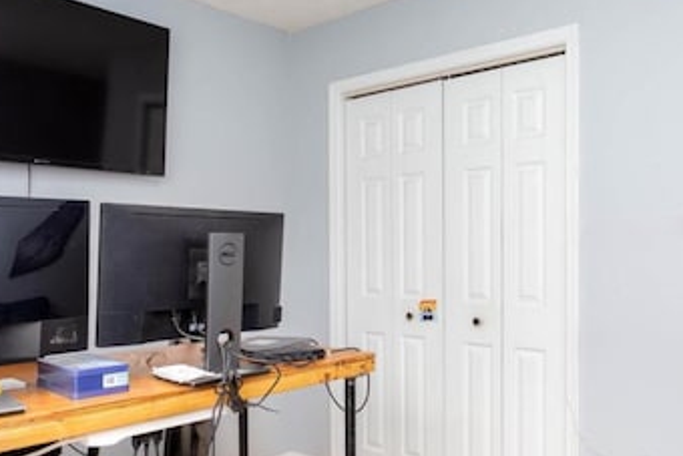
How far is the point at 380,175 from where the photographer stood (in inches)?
132

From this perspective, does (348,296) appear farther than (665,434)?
Yes

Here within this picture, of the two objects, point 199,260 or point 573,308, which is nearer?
point 199,260

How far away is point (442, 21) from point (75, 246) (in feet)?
7.06

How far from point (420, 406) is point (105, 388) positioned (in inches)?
79.6

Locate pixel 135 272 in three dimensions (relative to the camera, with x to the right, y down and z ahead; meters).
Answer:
(-0.52, 0.11, 1.59)

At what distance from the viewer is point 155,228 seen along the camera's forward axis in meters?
1.62

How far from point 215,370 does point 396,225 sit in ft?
5.87

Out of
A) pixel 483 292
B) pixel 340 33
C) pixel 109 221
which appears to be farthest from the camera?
pixel 340 33

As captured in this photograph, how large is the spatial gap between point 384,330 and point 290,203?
930 millimetres

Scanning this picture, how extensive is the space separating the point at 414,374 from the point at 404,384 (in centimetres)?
8

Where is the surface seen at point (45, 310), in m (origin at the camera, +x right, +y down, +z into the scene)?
(-0.71, 0.20, 1.51)

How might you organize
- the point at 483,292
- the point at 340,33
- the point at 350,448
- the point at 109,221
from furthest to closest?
the point at 340,33, the point at 483,292, the point at 350,448, the point at 109,221

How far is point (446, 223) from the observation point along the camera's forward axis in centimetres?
309

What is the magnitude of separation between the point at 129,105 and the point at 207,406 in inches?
69.5

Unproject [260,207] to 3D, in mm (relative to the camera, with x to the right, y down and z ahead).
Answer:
(-454, -104, 3554)

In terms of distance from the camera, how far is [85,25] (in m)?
2.72

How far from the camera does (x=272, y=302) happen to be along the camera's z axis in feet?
6.30

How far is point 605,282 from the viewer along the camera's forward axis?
8.34 feet

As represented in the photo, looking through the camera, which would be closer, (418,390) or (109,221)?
(109,221)

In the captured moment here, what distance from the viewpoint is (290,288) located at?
11.9 ft

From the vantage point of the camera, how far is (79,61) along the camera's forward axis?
270cm

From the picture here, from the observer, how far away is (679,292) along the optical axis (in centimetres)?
235
